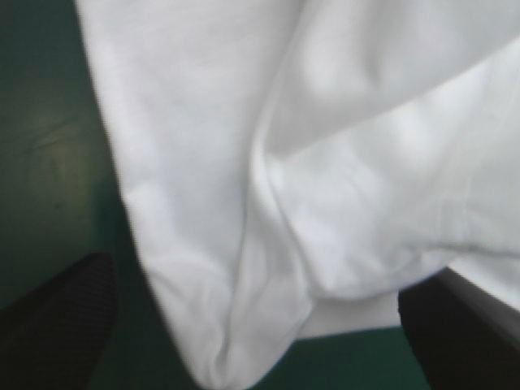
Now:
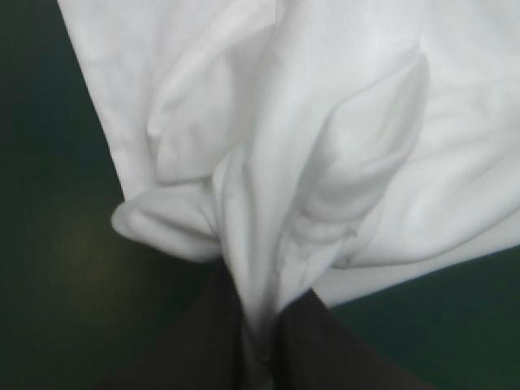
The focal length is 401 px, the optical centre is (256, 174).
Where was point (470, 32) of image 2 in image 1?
out of view
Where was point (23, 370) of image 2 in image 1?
out of view
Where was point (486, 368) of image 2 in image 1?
out of view
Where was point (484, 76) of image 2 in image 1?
out of view
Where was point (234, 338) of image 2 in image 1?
on the gripper
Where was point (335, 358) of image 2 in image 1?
on the gripper
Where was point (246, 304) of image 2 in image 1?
moved
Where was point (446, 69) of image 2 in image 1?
out of view
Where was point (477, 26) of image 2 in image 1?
out of view
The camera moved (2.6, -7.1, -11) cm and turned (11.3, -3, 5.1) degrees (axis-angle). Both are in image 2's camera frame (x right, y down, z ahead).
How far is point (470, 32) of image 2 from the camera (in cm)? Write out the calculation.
Same point in image 1: out of view, so can't triangulate
Depth ~ 19.3 cm
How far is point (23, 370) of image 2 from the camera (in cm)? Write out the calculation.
Same point in image 1: out of view, so can't triangulate
Depth ~ 22.9 cm
